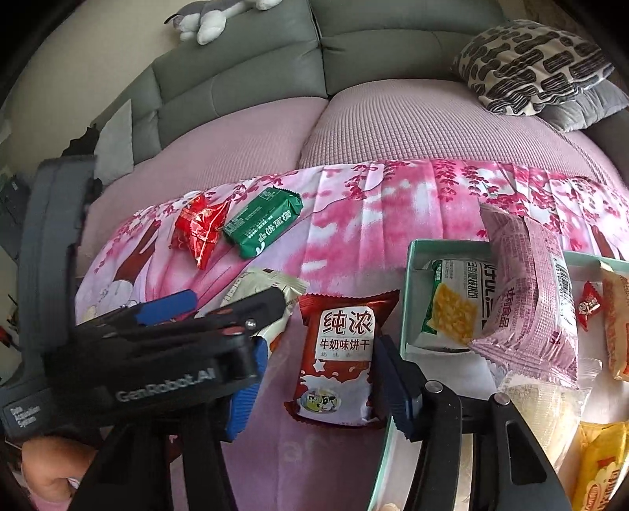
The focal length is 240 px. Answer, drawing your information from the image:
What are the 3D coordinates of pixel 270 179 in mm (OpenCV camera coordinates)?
(-60, -122, 280)

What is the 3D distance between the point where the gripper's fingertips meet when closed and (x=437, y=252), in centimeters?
9.2

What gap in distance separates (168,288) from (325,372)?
0.192 meters

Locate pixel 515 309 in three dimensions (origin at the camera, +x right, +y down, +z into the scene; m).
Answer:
(0.079, 0.013, 0.073)

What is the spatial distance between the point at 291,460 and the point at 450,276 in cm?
14.3

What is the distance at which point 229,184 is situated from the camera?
31.7cm

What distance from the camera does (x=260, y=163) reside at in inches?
14.62

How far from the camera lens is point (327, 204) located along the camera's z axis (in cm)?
22.6

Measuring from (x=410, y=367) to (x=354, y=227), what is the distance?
139 mm

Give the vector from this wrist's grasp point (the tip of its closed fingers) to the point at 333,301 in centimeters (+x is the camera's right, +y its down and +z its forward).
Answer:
(0.8, -2.2, 1.1)

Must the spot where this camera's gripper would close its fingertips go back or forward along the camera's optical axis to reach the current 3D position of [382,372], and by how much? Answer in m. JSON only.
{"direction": "back", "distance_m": 0.034}

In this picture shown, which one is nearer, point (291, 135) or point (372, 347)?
point (372, 347)

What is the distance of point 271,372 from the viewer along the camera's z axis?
148 millimetres

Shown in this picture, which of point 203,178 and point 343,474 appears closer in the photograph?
point 343,474

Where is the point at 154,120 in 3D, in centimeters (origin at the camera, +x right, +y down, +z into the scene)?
(-77.5, -73.9, 76.1)

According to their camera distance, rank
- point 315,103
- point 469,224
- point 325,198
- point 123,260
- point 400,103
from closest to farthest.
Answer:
point 469,224, point 325,198, point 123,260, point 400,103, point 315,103

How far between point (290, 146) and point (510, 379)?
0.469m

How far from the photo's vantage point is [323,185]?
0.249 metres

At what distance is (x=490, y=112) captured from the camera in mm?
270

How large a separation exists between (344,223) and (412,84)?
551mm

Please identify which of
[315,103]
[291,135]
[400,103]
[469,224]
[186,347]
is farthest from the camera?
[315,103]

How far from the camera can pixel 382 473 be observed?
77 mm

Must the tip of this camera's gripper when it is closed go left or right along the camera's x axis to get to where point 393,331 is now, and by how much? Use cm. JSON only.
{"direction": "right", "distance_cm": 4.5}

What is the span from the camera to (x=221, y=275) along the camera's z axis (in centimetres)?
21.0

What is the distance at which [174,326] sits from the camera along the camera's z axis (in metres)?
0.080
